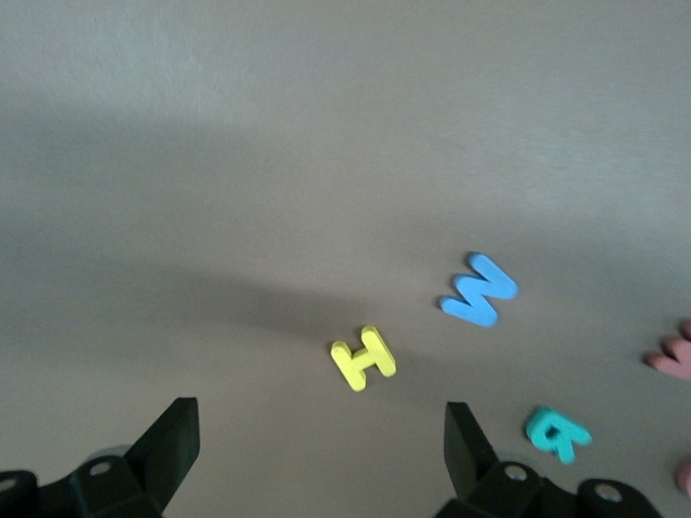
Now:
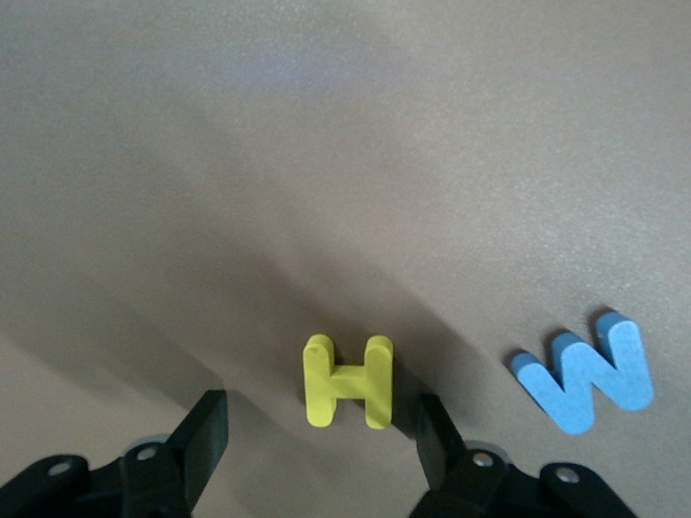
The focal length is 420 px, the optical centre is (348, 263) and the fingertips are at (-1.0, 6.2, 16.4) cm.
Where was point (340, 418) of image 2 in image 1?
[370, 381]
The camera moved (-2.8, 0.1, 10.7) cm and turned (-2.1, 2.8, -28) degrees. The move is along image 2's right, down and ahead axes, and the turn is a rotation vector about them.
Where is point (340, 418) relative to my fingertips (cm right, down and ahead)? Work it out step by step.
In image 1: (370, 381)
Lens distortion: small
With the camera's turn undone = (370, 381) rotated by (2.1, -2.8, 28) degrees = (296, 357)
Parallax in y = 357 - 418 = -61 px
Pixels from centre = 357 - 263 = 94 px
Depth = (focal length * move down - pixels from centre * move ahead) / parallax = (420 * 0.1 - 94 * 10.7) / (-61) = (42 - 1005.8) / (-61) = -963.8 / (-61) = 15.8 cm
Right of the camera = (x - centre x) * depth / focal length = (340 - 348) * 15.8 / 420 = -0.3 cm
Down from the camera = (y - centre y) * depth / focal length = (418 - 263) * 15.8 / 420 = 5.8 cm
From the fingertips = (right, down, depth) - fingertips = (-0.3, 5.8, 15.8) - (-1.0, 6.2, 16.4) = (0.7, -0.4, -0.6) cm
Between the fingers? yes
